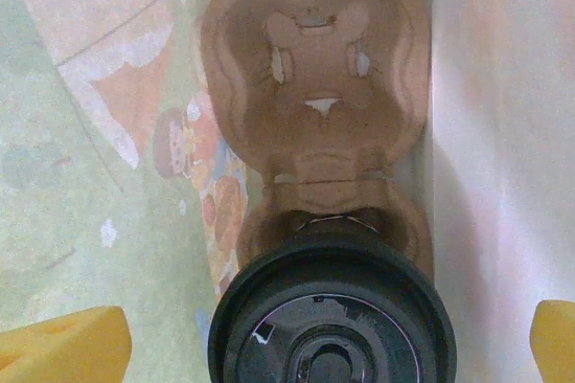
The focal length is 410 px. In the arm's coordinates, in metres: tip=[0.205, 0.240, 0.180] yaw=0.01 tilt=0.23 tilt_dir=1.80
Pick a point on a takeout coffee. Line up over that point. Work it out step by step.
Takeout coffee: pixel (331, 335)
Spot straight below the gripper: (336, 242)
Gap right in the image: about -0.001 m
Gap up in the image: about -0.026 m
Image right, in the arm's axes = (cos(yaw), sin(yaw)) = (cos(0.01), sin(0.01)) = (1.000, 0.010)
Image up, in the arm's axes = (-sin(yaw), cos(yaw)) = (-0.010, 1.000)
Move = gap right * image right + gap up * image up = -0.001 * (1.000, 0.010) + (-0.026) * (-0.010, 1.000) = (-0.001, -0.026) m
Target = tip + move = (0.205, 0.240) + (-0.001, -0.026) = (0.204, 0.214) m
Distance to move = sqrt((-0.001)^2 + (-0.026)^2) = 0.026 m
Lined up before moving (within 0.02 m)? 0.026 >= 0.02, so no
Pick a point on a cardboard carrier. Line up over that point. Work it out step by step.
Cardboard carrier: pixel (315, 74)
Spot straight below the gripper: (336, 242)
Gap right in the image: about -0.015 m
Gap up in the image: about 0.058 m
Image right, in the arm's axes = (cos(yaw), sin(yaw)) = (cos(0.01), sin(0.01)) = (1.000, 0.010)
Image up, in the arm's axes = (-sin(yaw), cos(yaw)) = (-0.010, 1.000)
Move = gap right * image right + gap up * image up = -0.015 * (1.000, 0.010) + 0.058 * (-0.010, 1.000) = (-0.016, 0.058) m
Target = tip + move = (0.205, 0.240) + (-0.016, 0.058) = (0.189, 0.298) m
Distance to move = sqrt((-0.016)^2 + 0.058^2) = 0.060 m
Lined up before moving (within 0.02 m)? 0.060 >= 0.02, so no
